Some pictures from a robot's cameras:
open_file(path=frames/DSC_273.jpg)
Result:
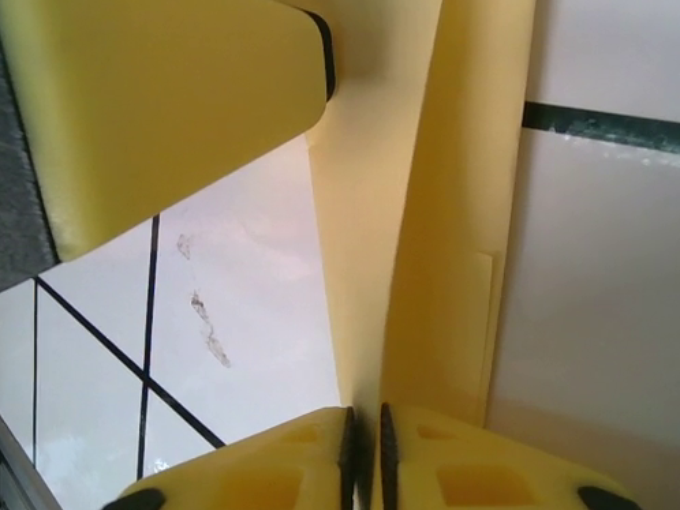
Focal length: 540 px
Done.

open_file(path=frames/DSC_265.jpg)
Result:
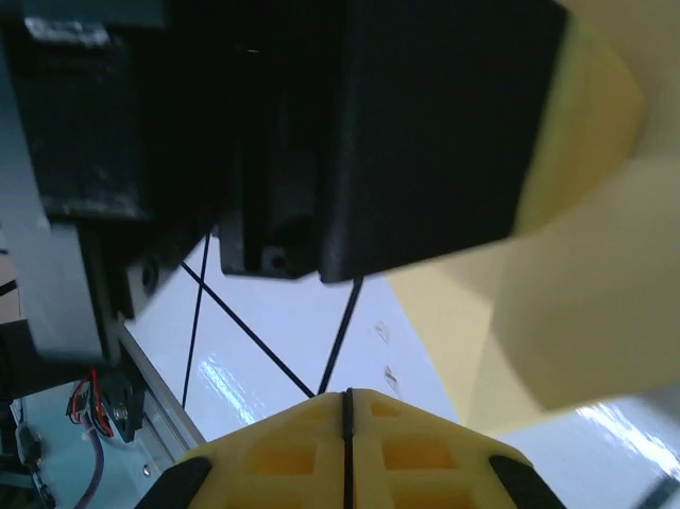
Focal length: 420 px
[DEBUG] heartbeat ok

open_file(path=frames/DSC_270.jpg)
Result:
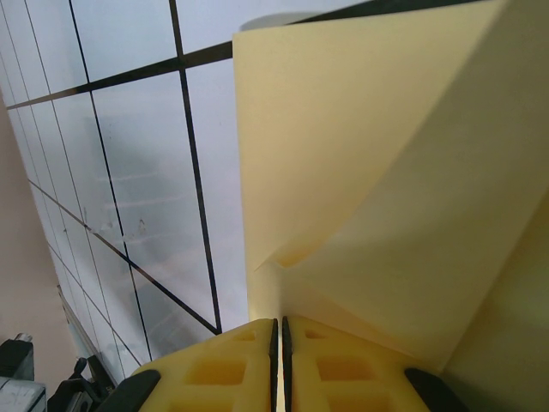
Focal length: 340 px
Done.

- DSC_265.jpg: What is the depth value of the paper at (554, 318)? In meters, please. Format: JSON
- {"estimate_m": 0.109}
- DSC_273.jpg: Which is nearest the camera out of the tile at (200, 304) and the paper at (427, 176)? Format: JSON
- {"estimate": "paper"}
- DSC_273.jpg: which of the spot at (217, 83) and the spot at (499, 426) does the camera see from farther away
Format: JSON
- {"estimate": "spot at (499, 426)"}
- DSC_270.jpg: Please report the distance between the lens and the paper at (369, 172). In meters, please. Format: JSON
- {"estimate_m": 0.064}
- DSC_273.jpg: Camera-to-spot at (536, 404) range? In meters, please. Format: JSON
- {"estimate_m": 0.087}
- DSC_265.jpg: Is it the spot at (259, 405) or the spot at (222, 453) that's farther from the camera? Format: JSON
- {"estimate": "spot at (259, 405)"}
